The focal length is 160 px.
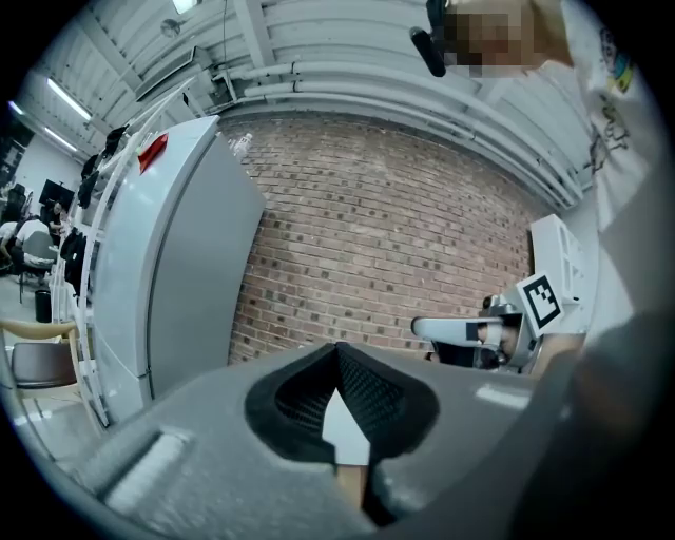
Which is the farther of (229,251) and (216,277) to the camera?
(229,251)

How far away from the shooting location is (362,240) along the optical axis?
2.953 ft

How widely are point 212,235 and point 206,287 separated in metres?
0.21

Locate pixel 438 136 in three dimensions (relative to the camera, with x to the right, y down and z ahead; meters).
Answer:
(0.914, -1.191, 1.056)

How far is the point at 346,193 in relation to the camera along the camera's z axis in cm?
94.6

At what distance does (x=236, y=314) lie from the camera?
838mm

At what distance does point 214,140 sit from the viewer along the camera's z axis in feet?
1.23

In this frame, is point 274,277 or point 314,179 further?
point 314,179

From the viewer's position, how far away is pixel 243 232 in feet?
2.35

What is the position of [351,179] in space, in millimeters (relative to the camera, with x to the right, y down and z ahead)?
(94, -574, 962)

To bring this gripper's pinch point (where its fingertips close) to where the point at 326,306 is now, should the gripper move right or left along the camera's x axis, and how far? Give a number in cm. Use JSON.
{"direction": "left", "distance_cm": 6.7}

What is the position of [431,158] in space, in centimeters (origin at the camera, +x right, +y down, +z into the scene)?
(74.6, -86.1, 100.6)

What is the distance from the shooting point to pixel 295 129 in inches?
41.32

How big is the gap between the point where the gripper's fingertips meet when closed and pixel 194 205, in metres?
0.61

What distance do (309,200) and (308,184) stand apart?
0.431 feet

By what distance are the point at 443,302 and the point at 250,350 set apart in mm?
1185

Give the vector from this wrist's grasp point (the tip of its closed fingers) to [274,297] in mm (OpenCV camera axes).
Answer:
(-360, 118, 744)

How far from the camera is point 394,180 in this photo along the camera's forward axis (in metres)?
0.96

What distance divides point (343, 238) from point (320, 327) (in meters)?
0.51

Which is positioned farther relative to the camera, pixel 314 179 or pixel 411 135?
pixel 411 135

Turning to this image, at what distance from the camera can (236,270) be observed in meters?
0.73

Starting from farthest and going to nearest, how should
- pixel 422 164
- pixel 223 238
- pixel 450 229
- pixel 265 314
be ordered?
1. pixel 422 164
2. pixel 450 229
3. pixel 265 314
4. pixel 223 238

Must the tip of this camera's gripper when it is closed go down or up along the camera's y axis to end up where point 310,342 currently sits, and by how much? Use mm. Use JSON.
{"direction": "down", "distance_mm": 357}

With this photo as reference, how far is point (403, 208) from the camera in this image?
0.93m

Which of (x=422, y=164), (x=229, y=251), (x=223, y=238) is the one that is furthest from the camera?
(x=422, y=164)

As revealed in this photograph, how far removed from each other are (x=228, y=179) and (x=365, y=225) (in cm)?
72.7

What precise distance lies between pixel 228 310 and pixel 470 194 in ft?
5.91
